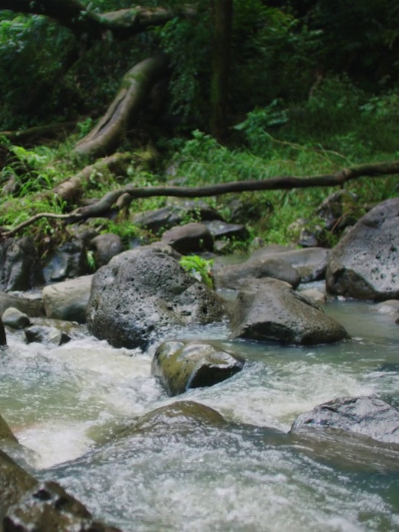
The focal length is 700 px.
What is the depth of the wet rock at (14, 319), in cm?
747.7
